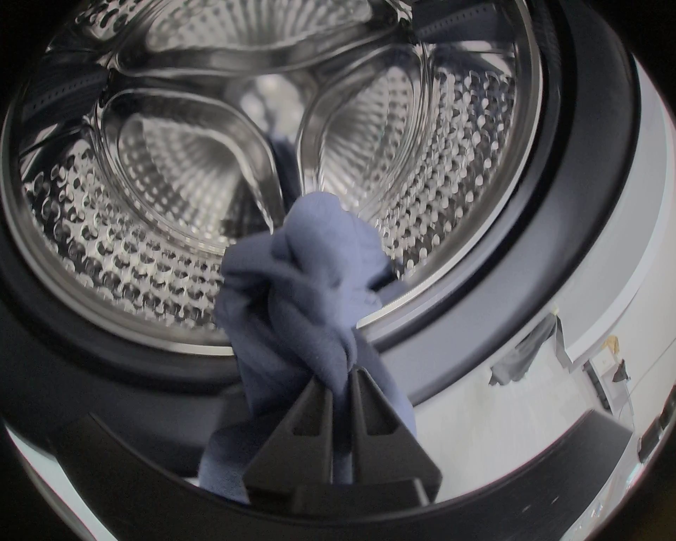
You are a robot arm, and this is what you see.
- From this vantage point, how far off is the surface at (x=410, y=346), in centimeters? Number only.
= 12.7
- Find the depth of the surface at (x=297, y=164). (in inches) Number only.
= 9.0
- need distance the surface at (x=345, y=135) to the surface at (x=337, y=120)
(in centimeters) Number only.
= 2.7
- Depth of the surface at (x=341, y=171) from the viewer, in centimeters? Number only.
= 27.2
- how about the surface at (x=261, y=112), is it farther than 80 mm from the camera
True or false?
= true
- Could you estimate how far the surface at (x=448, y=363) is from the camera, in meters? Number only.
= 0.106
